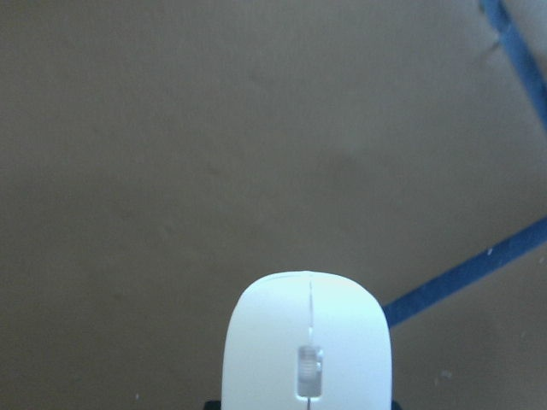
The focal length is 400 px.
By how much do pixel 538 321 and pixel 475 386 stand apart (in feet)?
0.129

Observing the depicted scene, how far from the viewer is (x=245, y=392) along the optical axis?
111 mm

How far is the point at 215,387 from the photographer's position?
171 mm

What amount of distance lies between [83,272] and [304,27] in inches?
5.69

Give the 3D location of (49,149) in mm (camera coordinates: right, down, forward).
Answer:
(-98, -25, 174)

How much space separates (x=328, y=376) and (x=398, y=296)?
0.246ft

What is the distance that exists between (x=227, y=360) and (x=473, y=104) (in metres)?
0.149

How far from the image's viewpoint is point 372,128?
17.5cm

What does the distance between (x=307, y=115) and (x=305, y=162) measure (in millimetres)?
21

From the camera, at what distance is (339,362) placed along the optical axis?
0.363 feet

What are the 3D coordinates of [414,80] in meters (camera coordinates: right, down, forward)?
(0.062, -0.056, 0.176)

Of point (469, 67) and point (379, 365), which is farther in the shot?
point (469, 67)

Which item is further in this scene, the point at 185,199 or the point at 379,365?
the point at 185,199

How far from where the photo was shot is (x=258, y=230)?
0.174 meters

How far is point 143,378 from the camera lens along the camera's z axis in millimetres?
171

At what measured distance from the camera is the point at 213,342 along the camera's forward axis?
172 millimetres

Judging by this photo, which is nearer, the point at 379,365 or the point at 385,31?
the point at 379,365

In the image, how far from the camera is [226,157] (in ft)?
0.573

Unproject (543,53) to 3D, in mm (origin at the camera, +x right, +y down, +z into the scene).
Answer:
(120, -69, 176)

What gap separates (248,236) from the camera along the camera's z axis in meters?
0.173
